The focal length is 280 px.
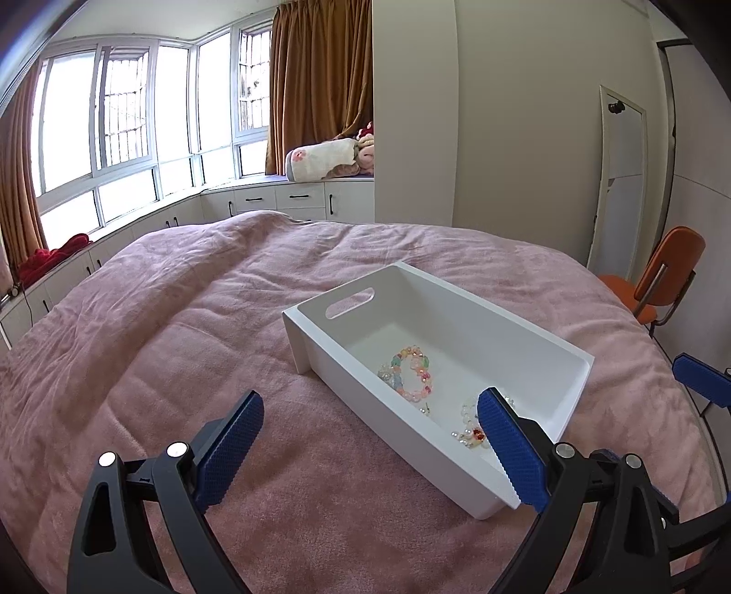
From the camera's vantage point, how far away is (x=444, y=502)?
21.0 cm

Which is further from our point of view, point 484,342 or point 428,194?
point 428,194

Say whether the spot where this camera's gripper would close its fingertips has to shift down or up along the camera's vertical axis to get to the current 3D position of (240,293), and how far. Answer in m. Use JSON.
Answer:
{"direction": "up", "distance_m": 0.075}

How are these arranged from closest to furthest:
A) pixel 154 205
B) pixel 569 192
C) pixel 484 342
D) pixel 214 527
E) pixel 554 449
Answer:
pixel 554 449 < pixel 214 527 < pixel 484 342 < pixel 569 192 < pixel 154 205

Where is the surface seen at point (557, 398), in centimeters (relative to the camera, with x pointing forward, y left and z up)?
(25.0, -21.0, -9.3)

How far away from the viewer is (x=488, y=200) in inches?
46.94

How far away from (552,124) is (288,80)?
72.36 inches

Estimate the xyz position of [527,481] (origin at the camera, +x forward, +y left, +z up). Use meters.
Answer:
(0.066, -0.050, -0.052)

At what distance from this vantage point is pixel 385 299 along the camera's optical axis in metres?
0.41

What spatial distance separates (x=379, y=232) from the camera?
77.3 cm

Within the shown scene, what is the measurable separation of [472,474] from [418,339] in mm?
266

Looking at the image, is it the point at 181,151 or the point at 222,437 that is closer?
the point at 222,437

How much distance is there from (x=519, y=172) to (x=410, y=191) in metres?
0.56

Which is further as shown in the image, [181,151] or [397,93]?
[181,151]

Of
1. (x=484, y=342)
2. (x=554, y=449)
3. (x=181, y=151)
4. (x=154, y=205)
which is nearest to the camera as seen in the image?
(x=554, y=449)

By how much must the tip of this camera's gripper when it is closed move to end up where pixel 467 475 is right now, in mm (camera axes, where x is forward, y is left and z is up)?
(17, -63, -66)

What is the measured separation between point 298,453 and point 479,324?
0.25 meters

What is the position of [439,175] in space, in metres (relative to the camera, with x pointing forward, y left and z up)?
(1.141, -0.324, 0.636)

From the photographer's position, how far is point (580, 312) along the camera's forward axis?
0.42 meters

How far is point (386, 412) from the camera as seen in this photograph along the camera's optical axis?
0.703 ft

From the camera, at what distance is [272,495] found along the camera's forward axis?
0.22m

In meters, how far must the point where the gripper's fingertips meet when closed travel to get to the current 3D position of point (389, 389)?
0.08

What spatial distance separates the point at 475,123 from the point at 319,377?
128.2cm

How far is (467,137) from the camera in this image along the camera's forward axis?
40.99 inches

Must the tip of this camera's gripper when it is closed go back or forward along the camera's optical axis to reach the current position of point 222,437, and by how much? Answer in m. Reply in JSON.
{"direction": "back", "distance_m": 0.053}

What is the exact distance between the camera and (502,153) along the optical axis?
1.05 m

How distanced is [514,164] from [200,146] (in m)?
2.84
